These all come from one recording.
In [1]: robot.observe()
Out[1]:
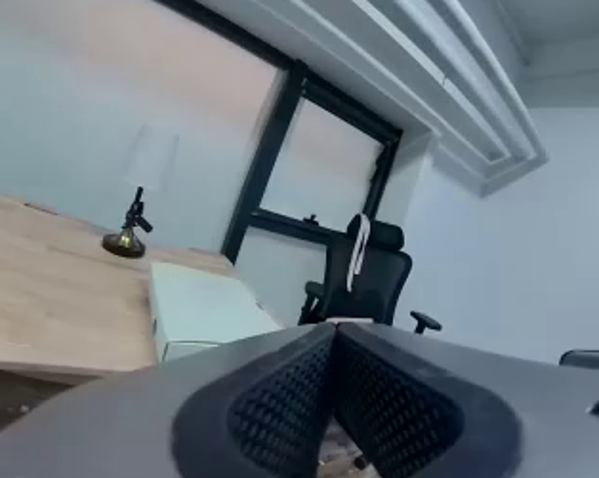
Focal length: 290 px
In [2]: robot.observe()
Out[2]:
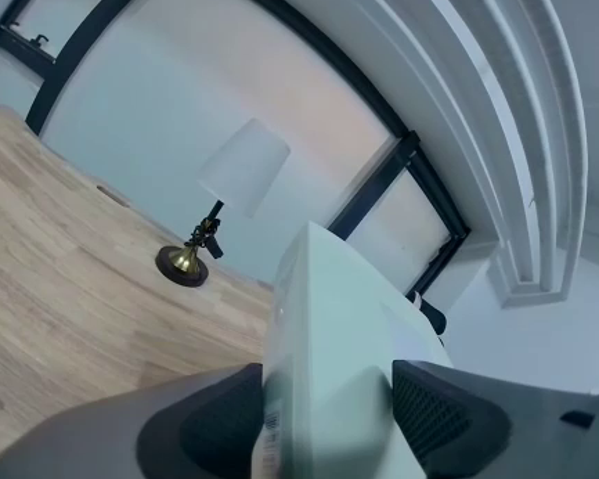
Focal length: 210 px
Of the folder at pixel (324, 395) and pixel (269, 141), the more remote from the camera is pixel (269, 141).
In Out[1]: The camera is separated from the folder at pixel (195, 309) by 53 cm.
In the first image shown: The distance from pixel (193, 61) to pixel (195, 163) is 48 cm.
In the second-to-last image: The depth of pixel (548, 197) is 164 cm.
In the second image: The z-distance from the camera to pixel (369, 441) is 6 cm.
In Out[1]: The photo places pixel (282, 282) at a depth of 173 cm.
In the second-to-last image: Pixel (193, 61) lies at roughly 116 cm from the camera.
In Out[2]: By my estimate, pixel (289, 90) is 88 cm from the camera.
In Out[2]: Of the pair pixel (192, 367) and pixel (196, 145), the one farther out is pixel (196, 145).
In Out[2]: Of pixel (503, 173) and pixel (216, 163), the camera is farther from pixel (503, 173).
